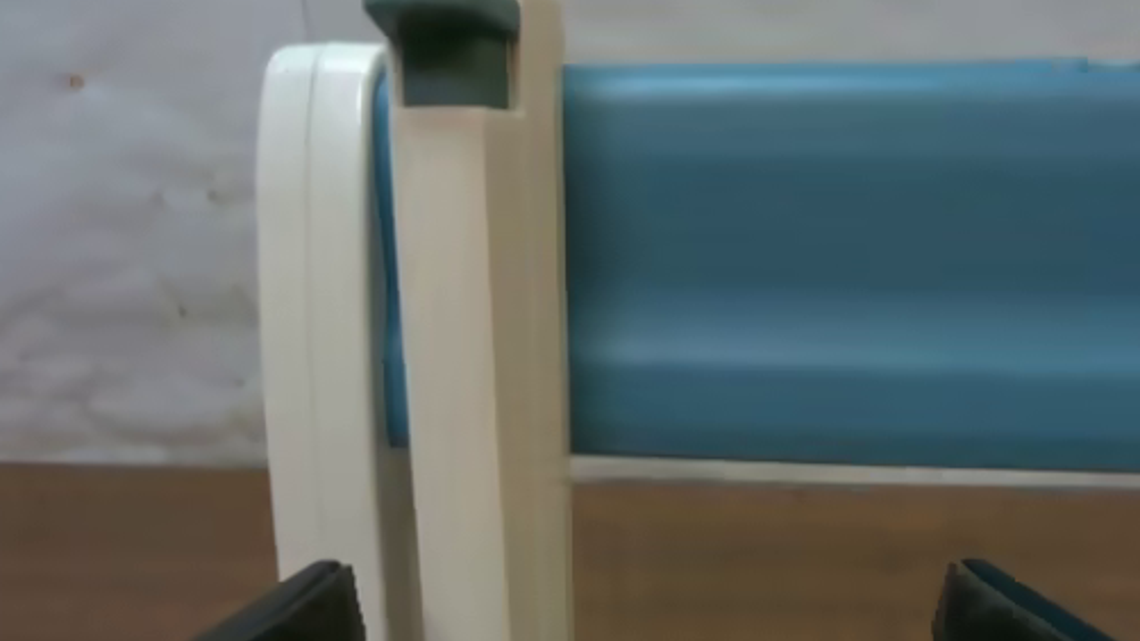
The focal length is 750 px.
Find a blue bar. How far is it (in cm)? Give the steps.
Location: (948, 269)
Edges: (971, 64), (971, 467)
Apparent size = 467 - 64 = 403 px
True size ≈ 7.1 cm
Depth = focal length · true size / apparent size = 750 · 7.1 / 403 = 13.2 cm
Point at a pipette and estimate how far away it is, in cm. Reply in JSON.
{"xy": [473, 385], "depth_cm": 12.3}
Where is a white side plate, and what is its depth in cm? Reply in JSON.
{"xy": [314, 385], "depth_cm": 14.1}
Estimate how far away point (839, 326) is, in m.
0.136
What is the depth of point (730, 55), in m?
0.380
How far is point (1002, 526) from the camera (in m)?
0.433
